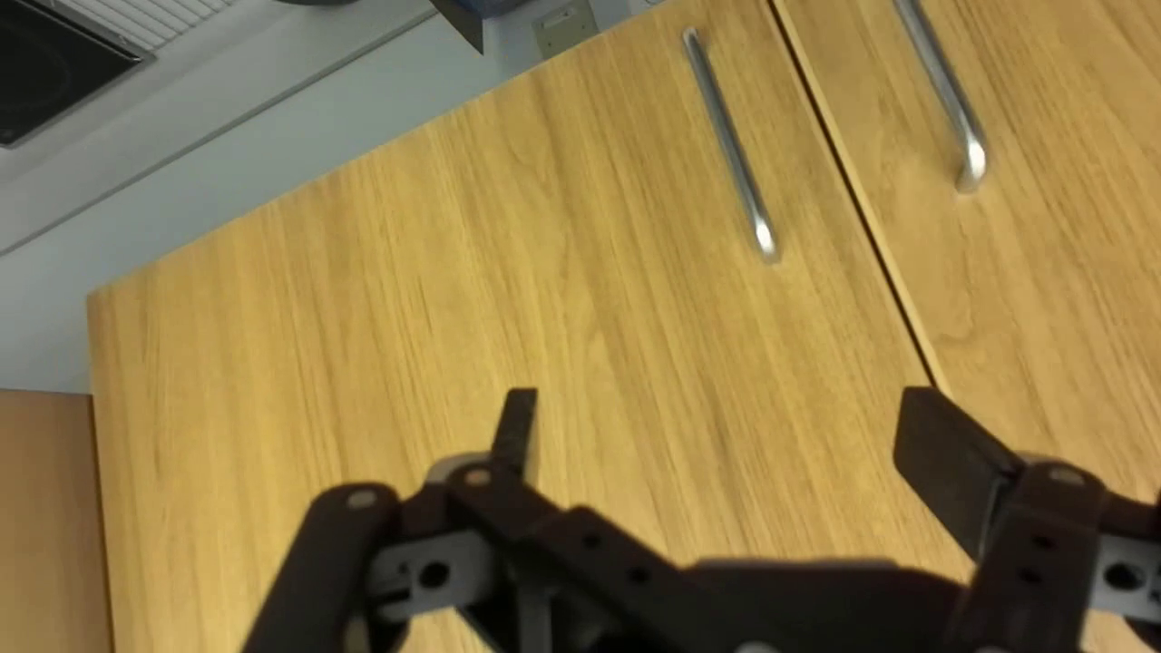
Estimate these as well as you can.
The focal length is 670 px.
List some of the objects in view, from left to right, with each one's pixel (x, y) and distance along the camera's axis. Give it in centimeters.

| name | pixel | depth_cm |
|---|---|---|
| black stovetop | [52, 61] | 86.3 |
| wooden cabinet | [53, 594] | 38.3 |
| wooden cabinet | [653, 228] | 30.3 |
| wooden cabinet | [1031, 297] | 24.7 |

